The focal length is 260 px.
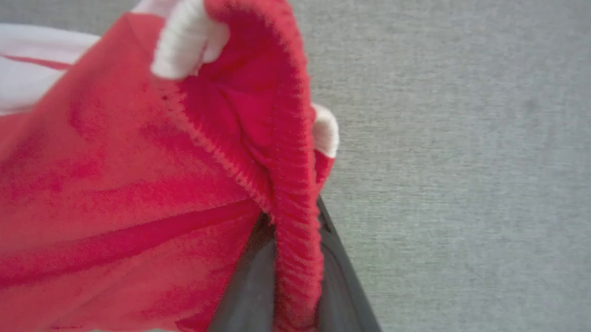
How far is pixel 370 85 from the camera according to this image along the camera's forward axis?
111 millimetres

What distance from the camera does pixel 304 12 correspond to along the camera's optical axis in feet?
0.357

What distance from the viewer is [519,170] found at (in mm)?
118

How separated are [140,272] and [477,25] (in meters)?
0.183

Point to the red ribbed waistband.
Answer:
(291, 166)

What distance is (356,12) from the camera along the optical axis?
0.361ft

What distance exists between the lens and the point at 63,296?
0.344ft

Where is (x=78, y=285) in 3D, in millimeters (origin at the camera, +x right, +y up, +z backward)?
(-95, -53, -105)

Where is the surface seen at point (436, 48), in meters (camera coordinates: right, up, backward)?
(0.061, 0.051, -0.113)

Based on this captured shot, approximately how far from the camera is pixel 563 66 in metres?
0.116

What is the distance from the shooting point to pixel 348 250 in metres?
0.115

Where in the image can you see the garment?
[108, 191]

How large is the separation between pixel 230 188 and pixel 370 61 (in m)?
0.080

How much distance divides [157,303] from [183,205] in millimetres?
48

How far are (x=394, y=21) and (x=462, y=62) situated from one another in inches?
1.37

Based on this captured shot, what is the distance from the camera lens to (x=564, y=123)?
117mm
